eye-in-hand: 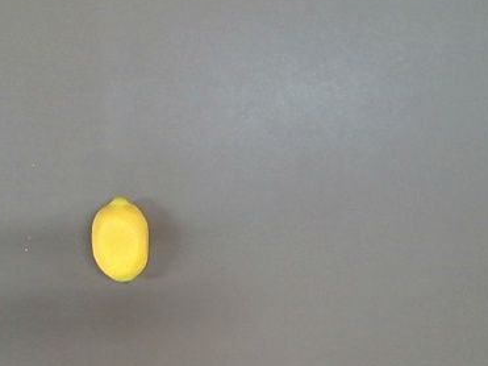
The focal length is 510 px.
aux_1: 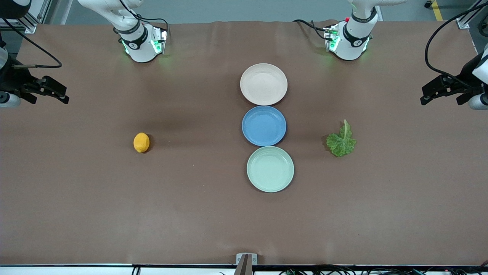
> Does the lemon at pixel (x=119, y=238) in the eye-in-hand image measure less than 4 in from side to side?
Yes.
